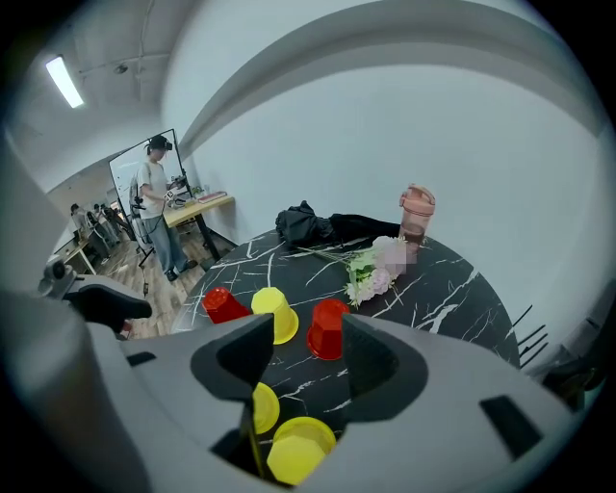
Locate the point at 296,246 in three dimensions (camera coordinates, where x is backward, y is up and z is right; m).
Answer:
(-0.439, -0.009, -0.032)

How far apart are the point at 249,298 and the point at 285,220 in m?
0.259

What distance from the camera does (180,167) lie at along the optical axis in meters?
1.449

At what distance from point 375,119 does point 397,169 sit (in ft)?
0.642

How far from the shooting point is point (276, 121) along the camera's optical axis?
2.023ft

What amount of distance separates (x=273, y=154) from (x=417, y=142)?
695 millimetres

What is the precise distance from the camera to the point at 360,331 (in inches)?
2.90

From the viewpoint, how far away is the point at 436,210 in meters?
0.409

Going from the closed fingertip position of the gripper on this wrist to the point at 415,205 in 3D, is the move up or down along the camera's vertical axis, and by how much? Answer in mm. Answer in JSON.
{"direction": "up", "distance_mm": 154}

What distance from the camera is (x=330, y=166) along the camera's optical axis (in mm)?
585

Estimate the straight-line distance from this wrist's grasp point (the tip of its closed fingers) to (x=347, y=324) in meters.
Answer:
0.039

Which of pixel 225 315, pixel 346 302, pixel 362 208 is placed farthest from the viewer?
pixel 362 208

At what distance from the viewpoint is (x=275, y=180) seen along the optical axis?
821 millimetres

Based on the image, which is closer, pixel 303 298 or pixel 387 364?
pixel 387 364

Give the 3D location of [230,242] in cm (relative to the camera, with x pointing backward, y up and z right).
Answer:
(-184.7, 2.4, -105.4)

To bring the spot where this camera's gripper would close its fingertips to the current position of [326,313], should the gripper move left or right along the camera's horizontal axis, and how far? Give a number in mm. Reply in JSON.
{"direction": "right", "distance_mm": 32}

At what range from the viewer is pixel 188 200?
120.5 centimetres

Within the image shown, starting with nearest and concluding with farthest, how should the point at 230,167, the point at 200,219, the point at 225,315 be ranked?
the point at 225,315, the point at 230,167, the point at 200,219

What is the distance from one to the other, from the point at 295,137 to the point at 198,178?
1843mm

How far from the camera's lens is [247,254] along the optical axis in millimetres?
430

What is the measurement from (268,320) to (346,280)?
25.8cm

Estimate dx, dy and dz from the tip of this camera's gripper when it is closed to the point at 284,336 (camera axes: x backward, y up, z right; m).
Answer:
(-0.104, -0.097, -0.030)

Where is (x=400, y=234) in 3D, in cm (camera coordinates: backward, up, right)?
(-39.1, 2.8, 28.0)

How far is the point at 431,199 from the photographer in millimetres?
302

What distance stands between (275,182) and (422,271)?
2.746 feet

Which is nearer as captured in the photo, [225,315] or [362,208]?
[225,315]
